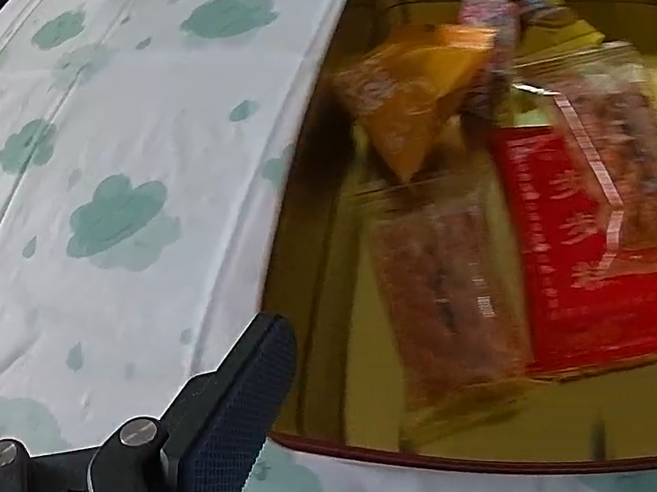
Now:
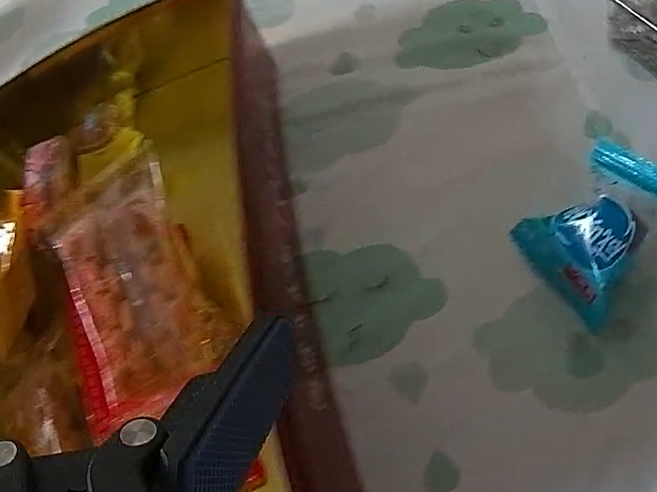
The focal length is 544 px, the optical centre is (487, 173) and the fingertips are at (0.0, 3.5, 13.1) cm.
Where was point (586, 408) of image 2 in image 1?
out of view
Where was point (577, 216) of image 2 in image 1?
out of view
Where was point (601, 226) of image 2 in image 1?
out of view
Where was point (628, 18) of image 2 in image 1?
out of view
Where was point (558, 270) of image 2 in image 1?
out of view
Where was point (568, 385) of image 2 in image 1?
out of view
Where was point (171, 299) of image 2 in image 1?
out of view
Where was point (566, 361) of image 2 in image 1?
out of view
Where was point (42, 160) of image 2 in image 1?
[491, 12]
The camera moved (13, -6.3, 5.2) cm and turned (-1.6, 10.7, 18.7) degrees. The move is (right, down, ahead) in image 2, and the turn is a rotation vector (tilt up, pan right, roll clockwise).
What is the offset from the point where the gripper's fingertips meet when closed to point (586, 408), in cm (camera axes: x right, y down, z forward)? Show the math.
Match in image 1: out of view, so can't triangulate
Estimated depth ≈ 15.5 cm
Right of the camera ≈ 3.1 cm
Down from the camera ≈ 7.3 cm
Offset = (right, down, depth) - fingertips = (3.1, 7.3, 15.5) - (0.0, 3.5, 13.1) = (3.1, 3.8, 2.4) cm
Between the fingers? no
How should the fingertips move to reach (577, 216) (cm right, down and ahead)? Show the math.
Match in image 1: out of view, so can't triangulate
Estimated depth ≈ 16.3 cm
Right of the camera = (x - centre x) × depth / focal length = (577 - 487) × 16.3 / 544 = 2.7 cm
Down from the camera = (y - centre y) × depth / focal length = (216 - 173) × 16.3 / 544 = 1.3 cm
Offset = (right, down, depth) - fingertips = (2.7, 1.3, 16.3) - (0.0, 3.5, 13.1) = (2.7, -2.2, 3.2) cm
Between the fingers? no
